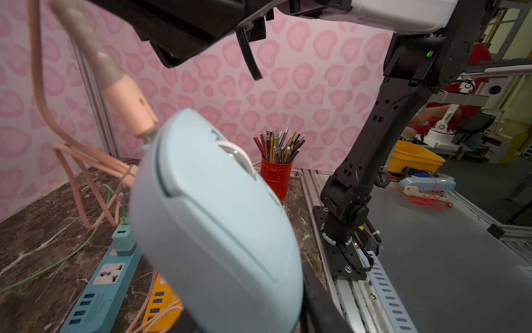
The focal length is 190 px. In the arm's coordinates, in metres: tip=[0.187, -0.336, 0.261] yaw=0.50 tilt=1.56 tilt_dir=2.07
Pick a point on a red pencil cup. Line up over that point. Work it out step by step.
Red pencil cup: pixel (274, 173)
Going straight down, the gripper lands: below the image
Offset right in the image ≈ 0.053 m
Offset up in the image ≈ 0.389 m
Image right, in the arm's axes = (cos(yaw), sin(yaw)) = (cos(0.50), sin(0.50)) = (0.878, 0.479)
Image up, in the arm's axes = (-sin(yaw), cos(yaw)) = (-0.479, 0.878)
Move = offset right × image right + offset up × image up = 0.053 × (0.878, 0.479) + 0.389 × (-0.479, 0.878) = (-0.140, 0.367) m
Target = tip + move = (0.187, -0.336) + (-0.140, 0.367) = (0.047, 0.031) m
Length of the move = √((-0.140)² + 0.367²) = 0.393 m
Already lined up (within 0.02 m)? 0.393 ≥ 0.02, so no
